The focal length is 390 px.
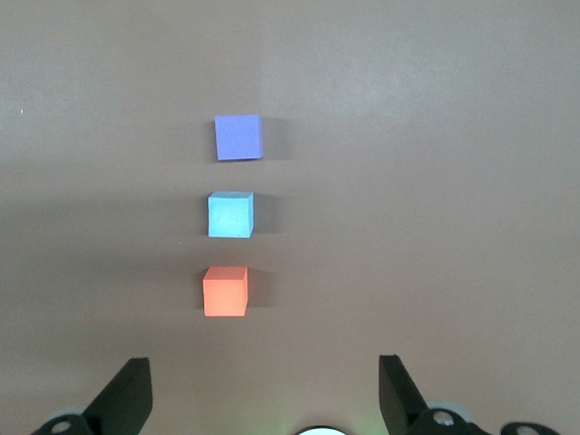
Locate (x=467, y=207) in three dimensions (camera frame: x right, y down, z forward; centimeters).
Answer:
(28.5, -1.5, 62.1)

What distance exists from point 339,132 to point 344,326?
327 mm

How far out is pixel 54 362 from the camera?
691 millimetres

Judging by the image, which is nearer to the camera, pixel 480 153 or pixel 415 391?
pixel 415 391

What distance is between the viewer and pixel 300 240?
636mm

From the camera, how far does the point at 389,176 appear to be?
612mm

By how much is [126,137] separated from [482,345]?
2.268 ft

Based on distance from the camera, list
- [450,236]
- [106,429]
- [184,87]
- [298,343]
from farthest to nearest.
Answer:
[298,343] → [450,236] → [184,87] → [106,429]

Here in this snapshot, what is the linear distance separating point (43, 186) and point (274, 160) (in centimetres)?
37.7

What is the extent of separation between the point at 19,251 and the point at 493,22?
0.829m

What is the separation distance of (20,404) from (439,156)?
0.864m

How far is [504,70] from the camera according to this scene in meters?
0.576

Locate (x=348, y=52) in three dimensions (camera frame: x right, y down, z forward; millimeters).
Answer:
(86, -243, 573)

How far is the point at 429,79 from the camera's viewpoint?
22.83 inches

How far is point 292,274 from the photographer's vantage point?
64.9 cm

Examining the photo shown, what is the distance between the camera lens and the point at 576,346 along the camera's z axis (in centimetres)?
67.1

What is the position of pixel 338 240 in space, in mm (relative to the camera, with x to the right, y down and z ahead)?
(79, 37, 635)

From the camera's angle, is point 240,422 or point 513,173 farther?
point 240,422

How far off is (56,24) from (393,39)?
0.496m

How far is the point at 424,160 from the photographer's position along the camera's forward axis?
606 millimetres

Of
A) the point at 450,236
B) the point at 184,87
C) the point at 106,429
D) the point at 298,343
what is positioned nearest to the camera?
the point at 106,429

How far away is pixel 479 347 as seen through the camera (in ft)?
2.212

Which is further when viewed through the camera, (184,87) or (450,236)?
(450,236)
